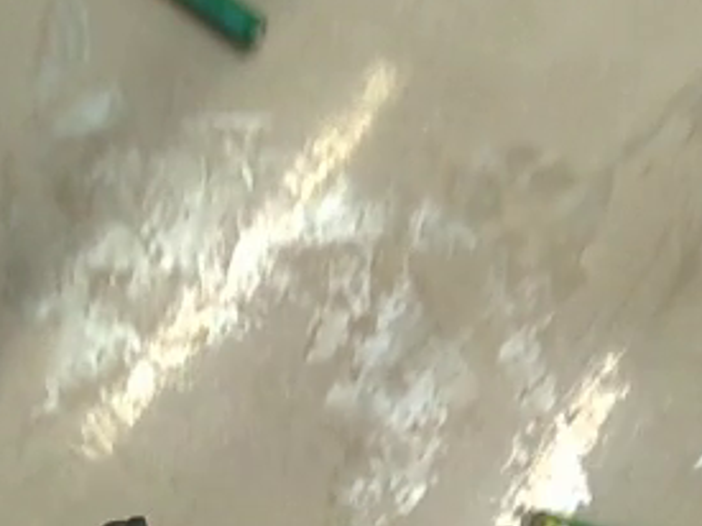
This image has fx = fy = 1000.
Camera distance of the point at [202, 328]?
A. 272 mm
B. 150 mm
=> A
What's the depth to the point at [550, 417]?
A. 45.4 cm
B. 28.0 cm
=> B
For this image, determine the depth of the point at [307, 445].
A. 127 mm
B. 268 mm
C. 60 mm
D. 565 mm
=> B
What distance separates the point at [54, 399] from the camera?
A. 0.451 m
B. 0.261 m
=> B
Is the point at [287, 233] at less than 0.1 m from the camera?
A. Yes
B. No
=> B
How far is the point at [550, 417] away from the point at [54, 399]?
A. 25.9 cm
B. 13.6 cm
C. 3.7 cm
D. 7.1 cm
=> B
